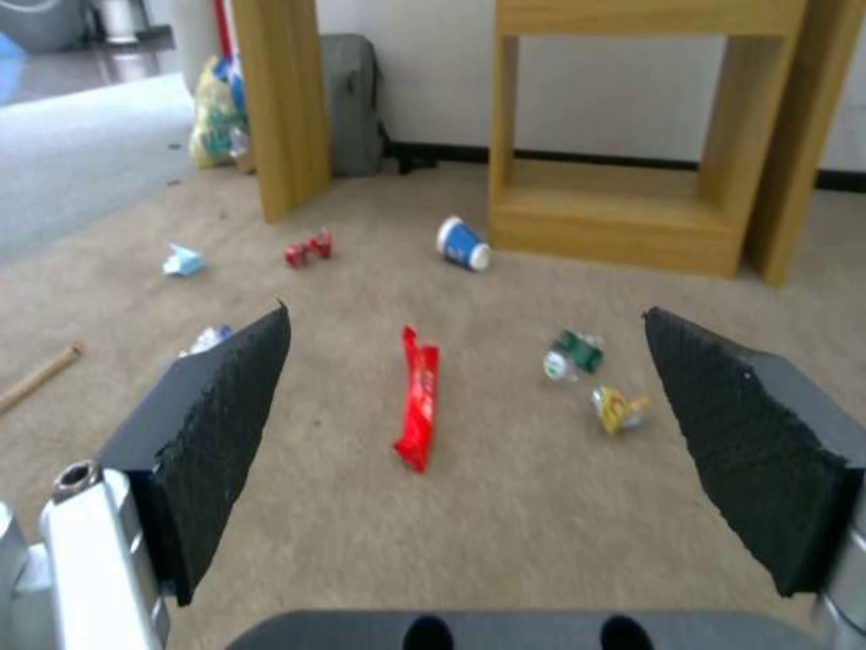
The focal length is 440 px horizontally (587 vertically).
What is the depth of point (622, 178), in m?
1.246
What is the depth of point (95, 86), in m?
3.532
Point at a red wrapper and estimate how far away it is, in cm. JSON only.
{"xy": [413, 445], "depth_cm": 62.9}
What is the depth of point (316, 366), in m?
0.809
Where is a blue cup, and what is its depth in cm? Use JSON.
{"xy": [461, 246], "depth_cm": 103.6}
